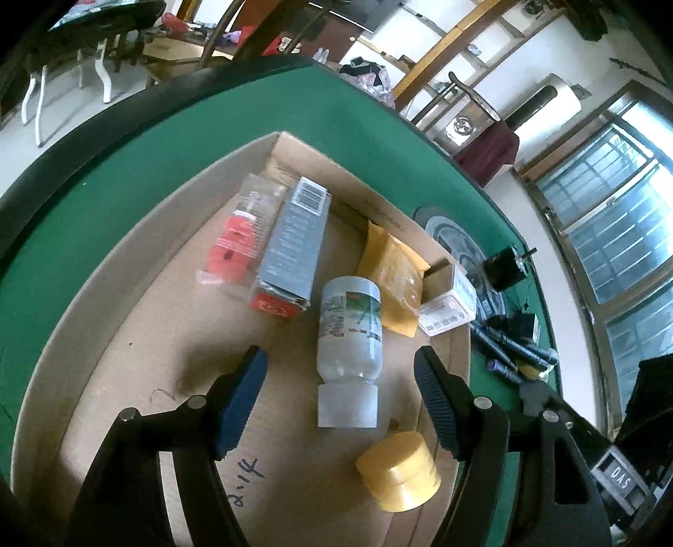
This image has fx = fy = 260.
1. Looking at the picture, what's the actual width of the white bottle at (351, 332)? Answer in a sentence.
That'd be about 0.029 m.
2. Which sits closer to the camera, the shallow cardboard box at (125, 269) or the green-topped table at (176, 139), in this frame? Answer in a sentence.
The shallow cardboard box is closer.
3. How far away does the yellow jar at (398, 471) sit from the point where this was shot? Answer in a sentence.
Its depth is about 0.091 m.
